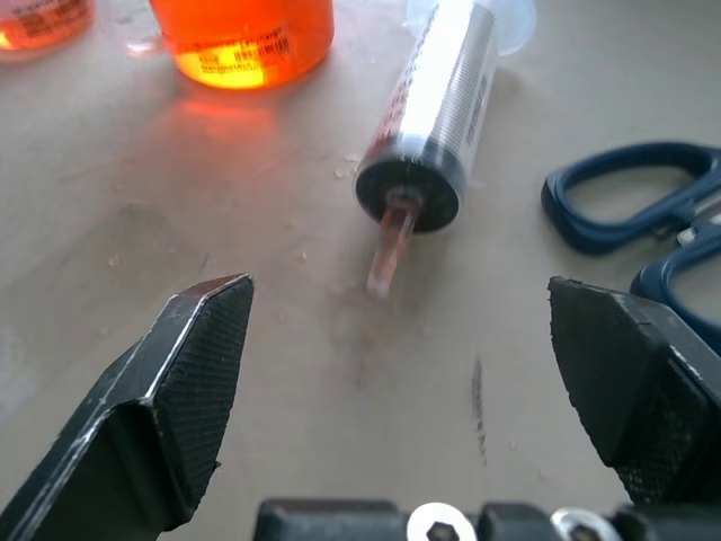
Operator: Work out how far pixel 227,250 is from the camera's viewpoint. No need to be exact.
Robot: 19 cm
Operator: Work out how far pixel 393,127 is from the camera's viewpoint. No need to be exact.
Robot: 16 cm
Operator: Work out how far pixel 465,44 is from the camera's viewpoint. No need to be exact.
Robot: 20 cm
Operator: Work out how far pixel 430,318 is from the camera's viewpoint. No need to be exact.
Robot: 16 cm
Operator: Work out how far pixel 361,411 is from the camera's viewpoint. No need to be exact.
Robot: 15 cm
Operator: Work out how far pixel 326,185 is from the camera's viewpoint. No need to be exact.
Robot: 20 cm
